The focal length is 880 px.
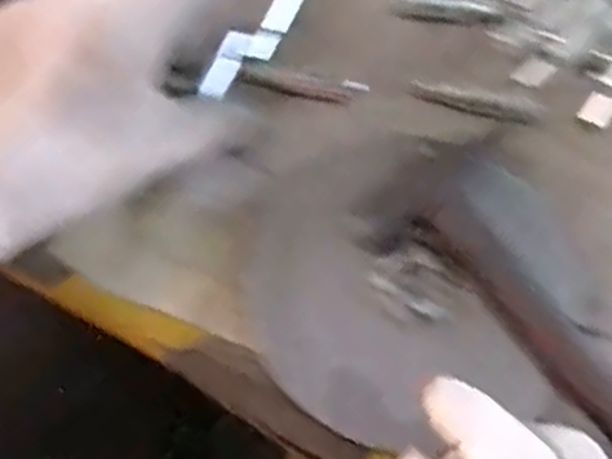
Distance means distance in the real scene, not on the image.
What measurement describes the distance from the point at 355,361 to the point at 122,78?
0.140 meters

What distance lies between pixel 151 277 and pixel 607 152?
0.657ft

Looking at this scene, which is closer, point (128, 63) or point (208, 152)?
point (128, 63)

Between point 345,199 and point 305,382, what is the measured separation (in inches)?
3.05

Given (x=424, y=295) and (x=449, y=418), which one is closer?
(x=449, y=418)

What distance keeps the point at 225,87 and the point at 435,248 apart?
0.114 m

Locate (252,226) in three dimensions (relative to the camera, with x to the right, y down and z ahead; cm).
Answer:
(-2.2, -0.2, 36.7)

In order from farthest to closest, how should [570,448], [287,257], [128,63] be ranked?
1. [287,257]
2. [128,63]
3. [570,448]

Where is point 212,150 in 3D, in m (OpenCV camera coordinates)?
(-0.040, -0.034, 0.372)

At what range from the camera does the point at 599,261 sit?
1.208 ft

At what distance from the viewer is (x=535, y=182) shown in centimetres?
37.6

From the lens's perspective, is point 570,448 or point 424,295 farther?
point 424,295

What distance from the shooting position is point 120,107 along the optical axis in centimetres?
33.0

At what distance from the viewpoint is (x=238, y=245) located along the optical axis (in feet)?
1.197

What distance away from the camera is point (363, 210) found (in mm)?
368

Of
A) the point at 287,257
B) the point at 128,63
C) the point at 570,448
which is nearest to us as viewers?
the point at 570,448

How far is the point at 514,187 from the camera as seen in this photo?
37.5cm

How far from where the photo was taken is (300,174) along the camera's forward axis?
0.374 meters

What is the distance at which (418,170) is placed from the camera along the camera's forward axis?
0.375 meters

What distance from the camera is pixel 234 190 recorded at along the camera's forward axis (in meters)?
0.371

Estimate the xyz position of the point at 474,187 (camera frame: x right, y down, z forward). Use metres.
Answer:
(0.071, -0.018, 0.374)

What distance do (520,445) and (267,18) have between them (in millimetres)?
217

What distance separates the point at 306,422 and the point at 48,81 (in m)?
0.159
